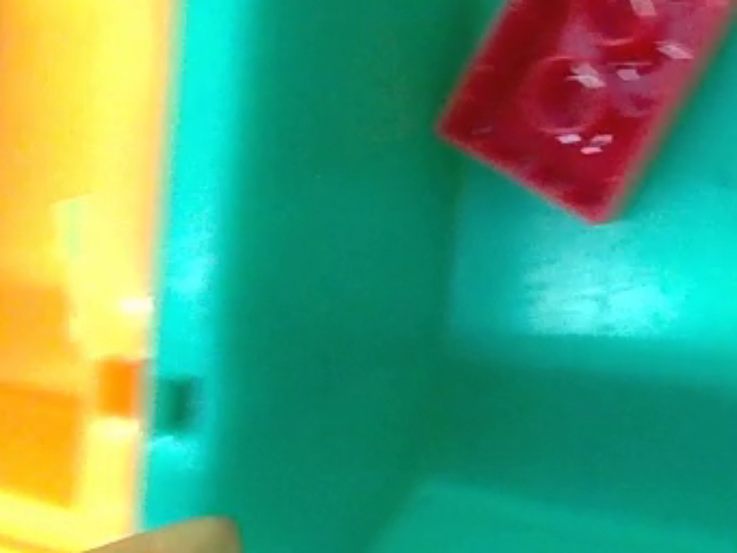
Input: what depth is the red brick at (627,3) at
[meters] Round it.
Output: 0.13m
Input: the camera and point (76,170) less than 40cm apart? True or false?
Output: true
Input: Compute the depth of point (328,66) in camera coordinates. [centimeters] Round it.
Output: 11cm
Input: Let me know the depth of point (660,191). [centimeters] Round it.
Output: 15cm
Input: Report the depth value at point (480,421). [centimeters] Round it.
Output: 17cm
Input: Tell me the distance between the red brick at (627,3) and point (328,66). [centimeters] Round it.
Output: 5cm
